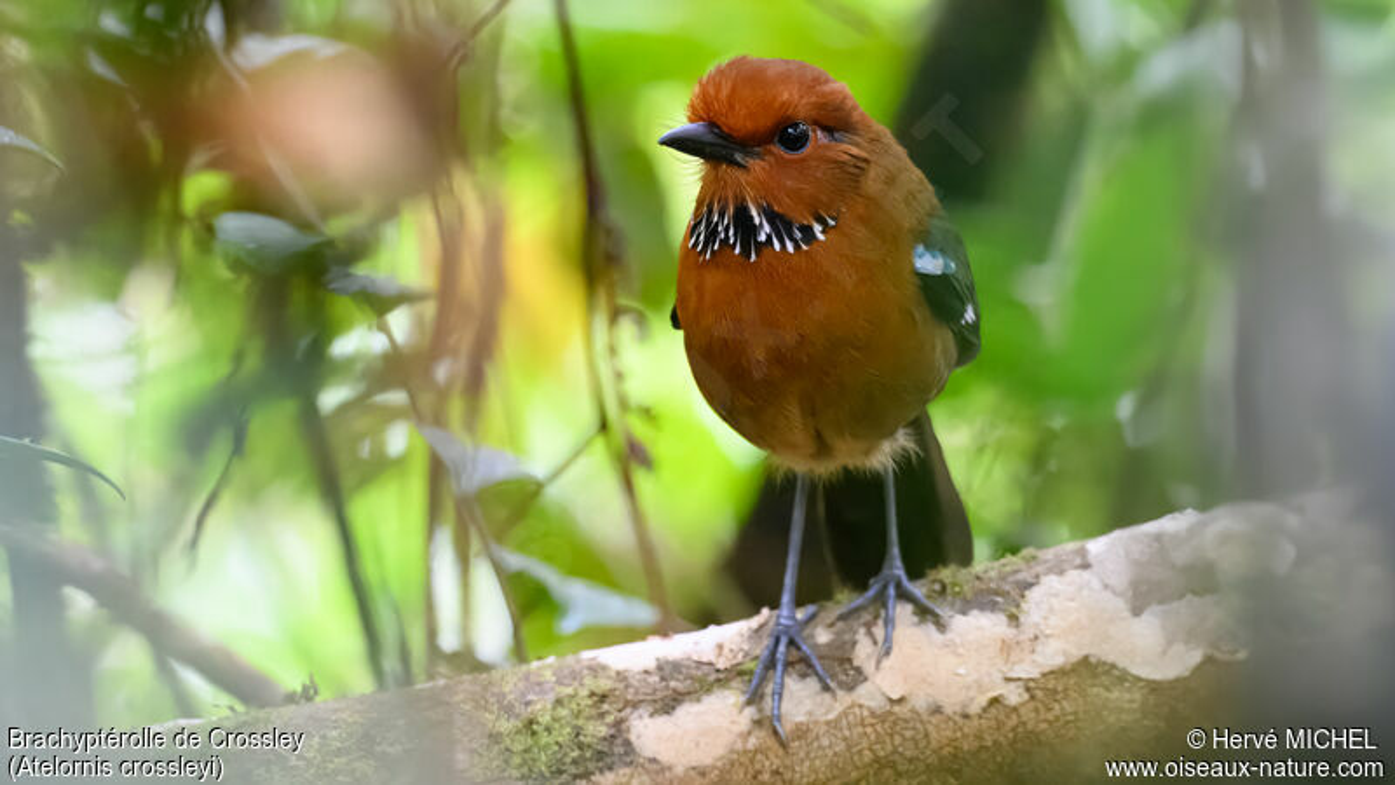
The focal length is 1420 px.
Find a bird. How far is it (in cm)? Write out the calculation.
Position in the image: (822, 307)
Edges: (785, 61), (884, 653)
Apparent size = sqrt((884 - 785)**2 + (653 - 61)**2) = 600 px
Real size ~ 17.0 cm
Depth = focal length * real size / apparent size = 1420 * 17.0 / 600 = 40.2 cm
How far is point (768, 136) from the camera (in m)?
0.38
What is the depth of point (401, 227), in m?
0.42
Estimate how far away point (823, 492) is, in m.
0.48
